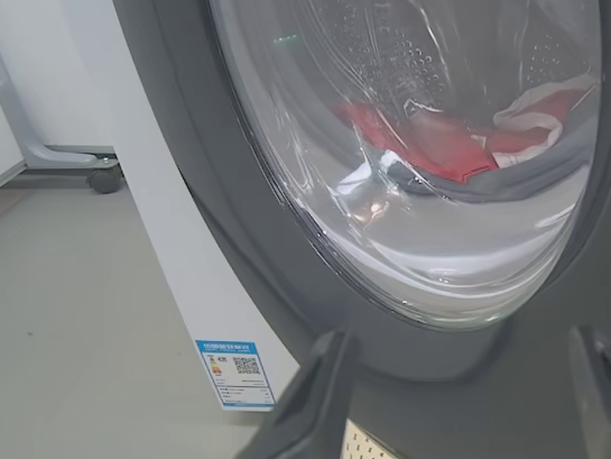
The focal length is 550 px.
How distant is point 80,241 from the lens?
3.483 feet

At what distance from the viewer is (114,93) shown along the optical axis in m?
0.450

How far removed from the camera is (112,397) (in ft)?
2.351

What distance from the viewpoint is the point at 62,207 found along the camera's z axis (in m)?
1.190

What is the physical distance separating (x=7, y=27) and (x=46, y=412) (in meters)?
0.702

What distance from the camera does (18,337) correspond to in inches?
33.70

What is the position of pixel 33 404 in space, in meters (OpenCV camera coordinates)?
(-0.318, 0.213, 0.736)

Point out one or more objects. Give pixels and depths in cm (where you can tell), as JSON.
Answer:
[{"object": "washing machine", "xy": [184, 249], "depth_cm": 51.7}, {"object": "clothes", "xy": [453, 149]}]

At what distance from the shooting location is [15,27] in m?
1.082

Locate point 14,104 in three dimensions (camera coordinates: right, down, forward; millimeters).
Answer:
(-523, -226, 1163)

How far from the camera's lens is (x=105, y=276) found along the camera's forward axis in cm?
95.3

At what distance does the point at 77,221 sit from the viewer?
1.130 m
